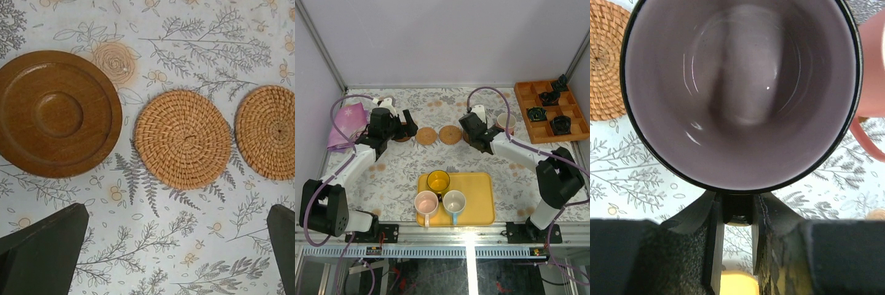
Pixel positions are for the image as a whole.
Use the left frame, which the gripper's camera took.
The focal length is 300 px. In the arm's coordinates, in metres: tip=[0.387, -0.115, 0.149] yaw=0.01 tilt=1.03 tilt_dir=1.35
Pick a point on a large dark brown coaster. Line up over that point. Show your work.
Large dark brown coaster: pixel (50, 114)
Going straight down, the gripper lands at: (124, 208)
Offset right in the image ≈ -0.067 m
Offset up in the image ≈ 0.079 m
Image right, in the arm's axes = (cos(yaw), sin(yaw)) = (cos(0.01), sin(0.01)) = (1.000, 0.010)
Image up, in the arm's axes = (-sin(yaw), cos(yaw)) = (-0.010, 1.000)
Move = offset right × image right + offset up × image up = -0.067 × (1.000, 0.010) + 0.079 × (-0.010, 1.000) = (-0.068, 0.078) m
New position = tip + move = (0.387, -0.115) + (-0.068, 0.078) = (0.319, -0.037) m
Distance to move = √((-0.068)² + 0.078²) = 0.103 m
Lined up before moving (within 0.02 m)? 0.103 ≥ 0.02, so no
